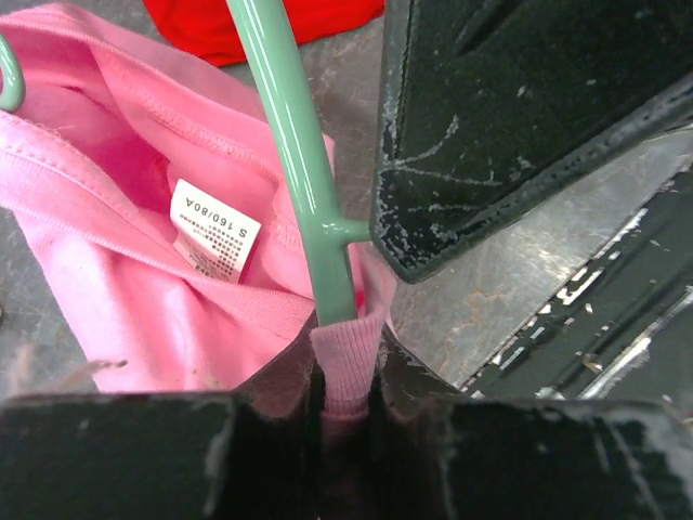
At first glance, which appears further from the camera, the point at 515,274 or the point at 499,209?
the point at 515,274

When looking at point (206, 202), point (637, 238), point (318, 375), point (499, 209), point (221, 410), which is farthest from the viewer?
point (637, 238)

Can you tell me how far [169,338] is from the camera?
181 mm

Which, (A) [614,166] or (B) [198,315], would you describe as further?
(A) [614,166]

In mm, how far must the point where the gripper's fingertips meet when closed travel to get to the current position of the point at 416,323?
183

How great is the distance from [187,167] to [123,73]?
0.044 metres

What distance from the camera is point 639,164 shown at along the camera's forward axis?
0.293 metres

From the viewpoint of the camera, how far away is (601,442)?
0.031 metres

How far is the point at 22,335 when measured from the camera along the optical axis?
411 millimetres

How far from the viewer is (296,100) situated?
0.088m

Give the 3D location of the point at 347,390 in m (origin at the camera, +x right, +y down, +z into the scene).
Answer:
(-0.001, 0.028, 0.091)

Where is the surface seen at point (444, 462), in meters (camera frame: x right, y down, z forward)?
(0.007, 0.016, 0.033)

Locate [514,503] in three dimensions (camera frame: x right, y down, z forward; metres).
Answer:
(0.011, 0.017, 0.029)

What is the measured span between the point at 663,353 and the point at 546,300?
0.080 meters

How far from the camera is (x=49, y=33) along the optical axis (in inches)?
6.48

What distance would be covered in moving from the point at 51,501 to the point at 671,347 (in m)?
0.345

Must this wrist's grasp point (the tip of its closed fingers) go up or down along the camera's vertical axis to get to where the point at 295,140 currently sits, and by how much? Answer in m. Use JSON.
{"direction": "up", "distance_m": 0.044}

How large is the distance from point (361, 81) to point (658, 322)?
11.09 inches

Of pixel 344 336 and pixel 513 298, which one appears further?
pixel 513 298

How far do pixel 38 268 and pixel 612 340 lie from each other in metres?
0.507

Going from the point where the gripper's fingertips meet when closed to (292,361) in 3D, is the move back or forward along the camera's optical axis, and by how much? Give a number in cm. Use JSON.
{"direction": "back", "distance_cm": 5.5}

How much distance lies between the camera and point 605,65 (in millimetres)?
44

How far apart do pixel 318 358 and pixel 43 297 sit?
43.1 cm

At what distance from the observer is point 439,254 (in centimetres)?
6.3

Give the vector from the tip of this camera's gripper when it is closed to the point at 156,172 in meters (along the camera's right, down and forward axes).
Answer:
(-0.088, -0.059, 0.044)

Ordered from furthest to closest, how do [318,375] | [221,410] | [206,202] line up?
1. [206,202]
2. [318,375]
3. [221,410]

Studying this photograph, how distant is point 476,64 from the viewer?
0.050m
